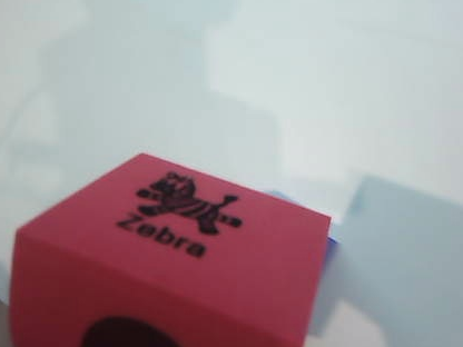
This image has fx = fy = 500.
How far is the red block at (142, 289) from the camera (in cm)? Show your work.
Actual size ≈ 4.8 cm
Endpoints: (15, 247), (303, 343)
Size in pixels = √((303 − 15)² + (343 − 247)²) = 304 px
Distance = focal length × actual size ÷ size in pixels = 500 × 4.8 ÷ 304 = 7.9 cm
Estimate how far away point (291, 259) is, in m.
0.094
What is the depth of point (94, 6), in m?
0.314
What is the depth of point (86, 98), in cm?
31.0
